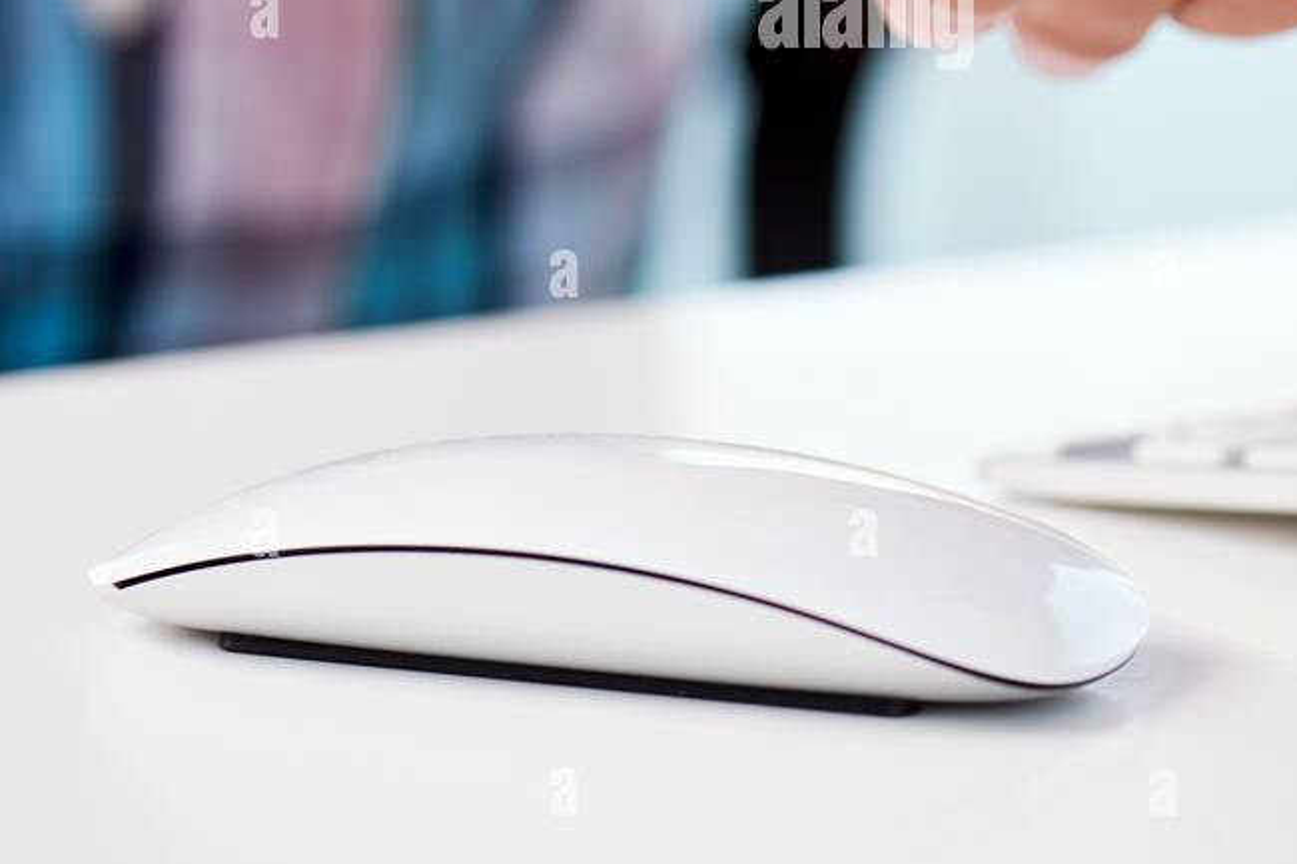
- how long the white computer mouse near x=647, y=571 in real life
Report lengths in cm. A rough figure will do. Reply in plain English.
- The object referred to as the white computer mouse near x=647, y=571 is roughly 11 centimeters long.
